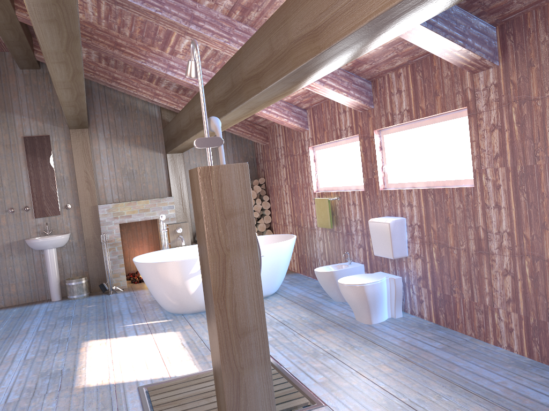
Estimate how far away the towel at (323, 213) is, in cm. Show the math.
Edge pixels: (322, 198), (325, 228)
Physical size ≈ 36.3 cm
Size in pixels = √((325 - 322)² + (228 - 198)²) = 30 px
Focal length ≈ 480 px
Distance from the camera = focal length · physical size / size in pixels = 480 · 36.3 / 30 = 580.8 cm
